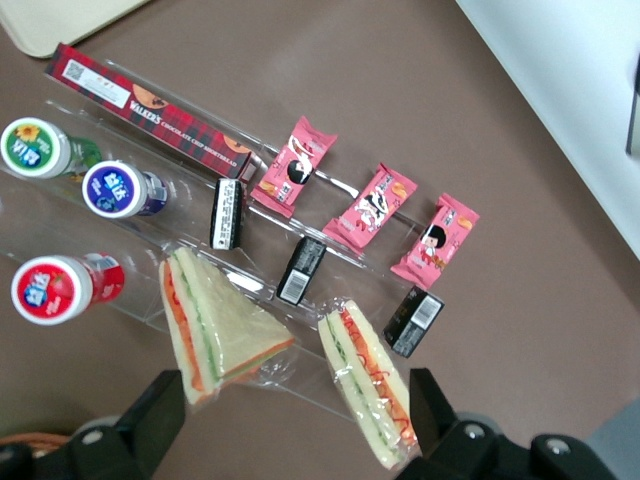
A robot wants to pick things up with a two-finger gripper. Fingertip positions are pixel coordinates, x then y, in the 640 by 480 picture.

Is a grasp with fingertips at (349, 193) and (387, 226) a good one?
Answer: Yes

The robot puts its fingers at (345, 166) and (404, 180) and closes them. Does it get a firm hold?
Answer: No

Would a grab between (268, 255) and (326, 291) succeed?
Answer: Yes

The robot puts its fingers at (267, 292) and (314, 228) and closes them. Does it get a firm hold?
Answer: No

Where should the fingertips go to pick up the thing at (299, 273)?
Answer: [[279, 258], [320, 278]]

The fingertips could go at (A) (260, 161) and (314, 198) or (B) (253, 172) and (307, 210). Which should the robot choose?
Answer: A

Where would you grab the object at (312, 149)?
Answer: [[272, 154], [316, 183]]

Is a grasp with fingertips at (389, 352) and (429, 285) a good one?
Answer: Yes

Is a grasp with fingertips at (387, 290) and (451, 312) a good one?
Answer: Yes

